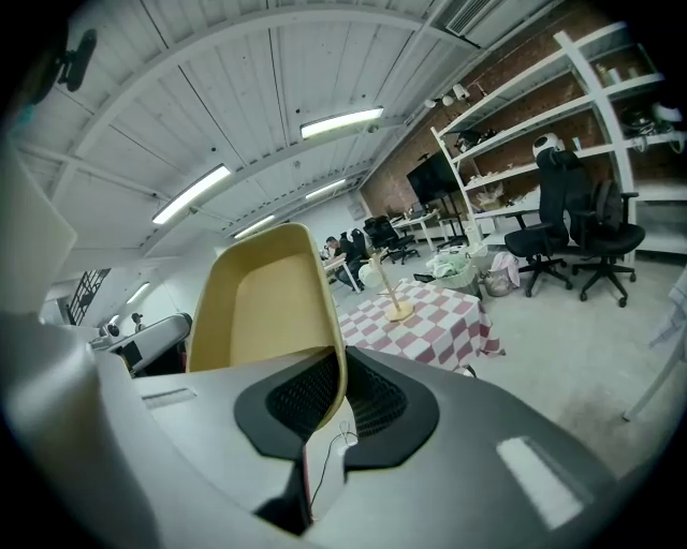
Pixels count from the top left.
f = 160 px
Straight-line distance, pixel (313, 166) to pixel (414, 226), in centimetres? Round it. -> 300 cm
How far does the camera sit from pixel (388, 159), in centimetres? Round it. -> 373 cm
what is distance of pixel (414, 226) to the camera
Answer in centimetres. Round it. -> 414 cm
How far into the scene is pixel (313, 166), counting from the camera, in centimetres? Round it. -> 338 cm
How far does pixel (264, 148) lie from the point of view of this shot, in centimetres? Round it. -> 199 cm
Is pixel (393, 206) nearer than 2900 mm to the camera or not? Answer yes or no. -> no
